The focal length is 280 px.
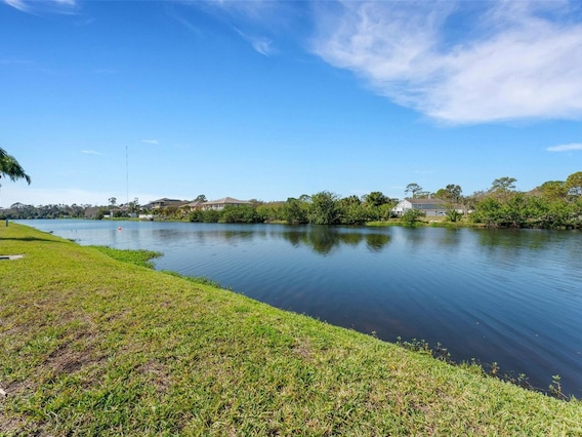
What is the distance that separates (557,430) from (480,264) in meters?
18.6

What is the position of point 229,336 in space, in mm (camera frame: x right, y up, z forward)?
(-1108, -2091, 4894)

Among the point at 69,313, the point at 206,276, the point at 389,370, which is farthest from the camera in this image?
the point at 206,276

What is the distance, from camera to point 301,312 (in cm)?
997

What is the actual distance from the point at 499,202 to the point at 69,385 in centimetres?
7974

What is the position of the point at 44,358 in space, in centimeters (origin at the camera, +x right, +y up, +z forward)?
(-355, -202, 385)

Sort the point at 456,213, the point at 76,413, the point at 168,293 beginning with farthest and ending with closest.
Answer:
the point at 456,213
the point at 168,293
the point at 76,413

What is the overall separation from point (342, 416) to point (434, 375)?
76.4 inches

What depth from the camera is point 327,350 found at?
4862 mm

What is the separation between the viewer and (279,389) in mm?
3647

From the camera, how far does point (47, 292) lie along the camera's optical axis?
21.1 feet

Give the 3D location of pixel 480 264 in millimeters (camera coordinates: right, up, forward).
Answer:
(12495, -3050, 19376)

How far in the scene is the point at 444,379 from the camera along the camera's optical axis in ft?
14.2

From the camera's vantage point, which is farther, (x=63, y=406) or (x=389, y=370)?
(x=389, y=370)

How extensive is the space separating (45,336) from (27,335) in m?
0.32

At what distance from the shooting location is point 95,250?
19.3 metres

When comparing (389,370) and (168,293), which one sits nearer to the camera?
(389,370)

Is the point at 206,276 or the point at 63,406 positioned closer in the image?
the point at 63,406

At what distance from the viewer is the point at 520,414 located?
3655 millimetres

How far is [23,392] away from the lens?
3190 millimetres

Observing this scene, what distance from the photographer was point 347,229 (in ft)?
177

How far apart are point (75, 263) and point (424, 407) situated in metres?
11.9

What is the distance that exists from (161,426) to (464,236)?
43.1 metres
